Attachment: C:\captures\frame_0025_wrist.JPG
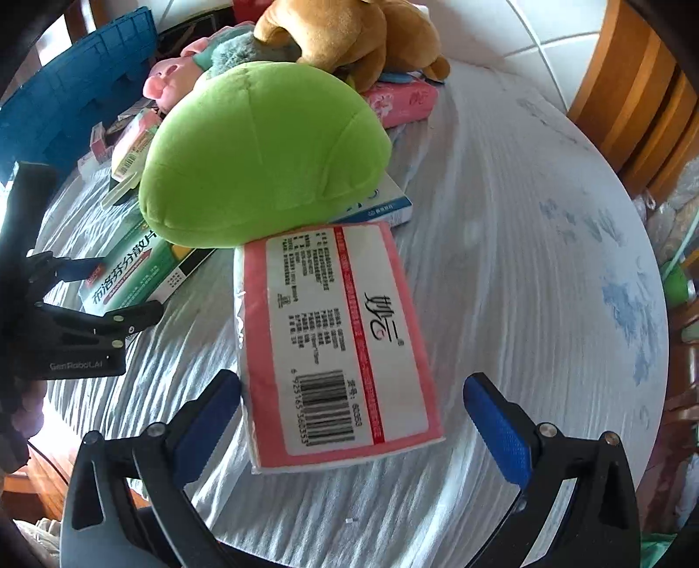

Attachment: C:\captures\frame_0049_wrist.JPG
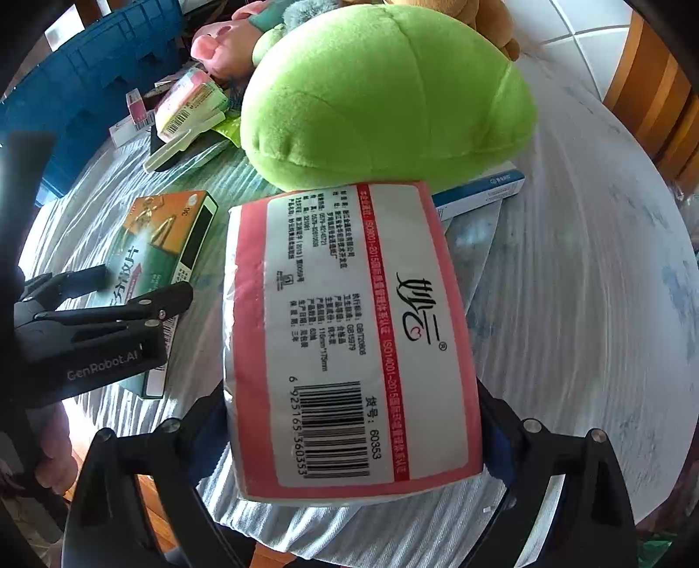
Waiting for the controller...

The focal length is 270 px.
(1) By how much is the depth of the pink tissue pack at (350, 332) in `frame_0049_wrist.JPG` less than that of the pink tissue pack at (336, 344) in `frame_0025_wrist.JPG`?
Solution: 30 mm.
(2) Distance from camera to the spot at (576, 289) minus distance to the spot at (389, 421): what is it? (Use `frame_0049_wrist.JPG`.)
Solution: Roughly 62 mm.
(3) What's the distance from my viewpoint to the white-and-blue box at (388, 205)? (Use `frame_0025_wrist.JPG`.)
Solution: Roughly 181 mm.
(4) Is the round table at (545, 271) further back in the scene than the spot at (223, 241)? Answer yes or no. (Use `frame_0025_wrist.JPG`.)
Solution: Yes.
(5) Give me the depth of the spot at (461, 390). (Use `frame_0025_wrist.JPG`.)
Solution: Roughly 149 mm.
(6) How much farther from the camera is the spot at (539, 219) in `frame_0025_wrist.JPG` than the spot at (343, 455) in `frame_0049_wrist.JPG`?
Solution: 138 mm.
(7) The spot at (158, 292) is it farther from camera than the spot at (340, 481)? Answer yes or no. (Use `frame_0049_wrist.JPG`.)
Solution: Yes.
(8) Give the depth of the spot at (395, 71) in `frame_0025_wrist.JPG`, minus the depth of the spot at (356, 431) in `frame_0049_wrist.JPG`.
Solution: 121 mm.
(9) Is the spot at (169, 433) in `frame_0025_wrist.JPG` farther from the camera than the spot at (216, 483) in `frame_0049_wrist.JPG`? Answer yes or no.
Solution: No.
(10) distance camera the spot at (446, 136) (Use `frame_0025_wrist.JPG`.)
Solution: Roughly 253 mm.
